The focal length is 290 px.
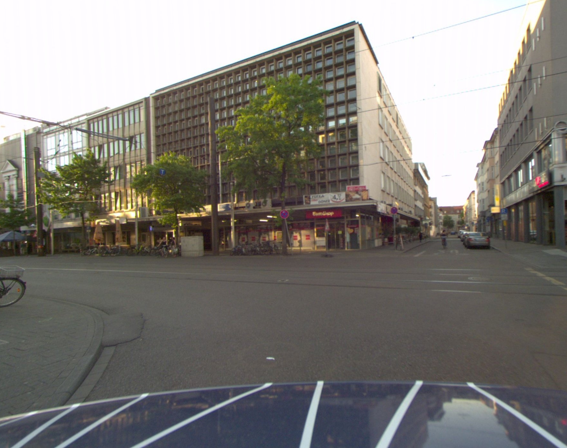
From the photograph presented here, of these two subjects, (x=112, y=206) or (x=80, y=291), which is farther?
(x=112, y=206)

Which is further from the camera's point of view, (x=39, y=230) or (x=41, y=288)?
(x=39, y=230)

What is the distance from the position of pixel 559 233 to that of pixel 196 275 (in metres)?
20.9

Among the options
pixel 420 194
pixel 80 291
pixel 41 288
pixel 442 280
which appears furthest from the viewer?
pixel 420 194

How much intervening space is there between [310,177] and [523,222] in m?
21.1

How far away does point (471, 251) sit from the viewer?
68.6 ft

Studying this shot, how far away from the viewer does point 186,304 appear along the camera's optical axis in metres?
7.96

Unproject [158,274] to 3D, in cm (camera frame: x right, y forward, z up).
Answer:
(-599, 1522, -250)

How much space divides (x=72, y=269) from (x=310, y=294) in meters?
18.3

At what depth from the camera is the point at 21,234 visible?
4504cm

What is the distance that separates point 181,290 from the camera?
10.2m

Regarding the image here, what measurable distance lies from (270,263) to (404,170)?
30.3 metres

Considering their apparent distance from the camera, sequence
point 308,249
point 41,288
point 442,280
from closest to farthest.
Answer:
point 442,280 < point 41,288 < point 308,249

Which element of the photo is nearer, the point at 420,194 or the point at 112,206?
the point at 112,206

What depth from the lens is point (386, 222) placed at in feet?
105

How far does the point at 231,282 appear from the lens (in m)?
11.5

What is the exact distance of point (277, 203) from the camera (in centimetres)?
2592

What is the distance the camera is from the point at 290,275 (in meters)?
12.3

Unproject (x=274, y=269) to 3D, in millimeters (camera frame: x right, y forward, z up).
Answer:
(-367, 14867, -2311)

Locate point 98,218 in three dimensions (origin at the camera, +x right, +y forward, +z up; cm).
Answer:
(-1985, 3490, 53)

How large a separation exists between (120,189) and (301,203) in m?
24.9

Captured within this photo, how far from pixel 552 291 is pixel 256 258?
53.9 feet

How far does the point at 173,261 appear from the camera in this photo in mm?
22167
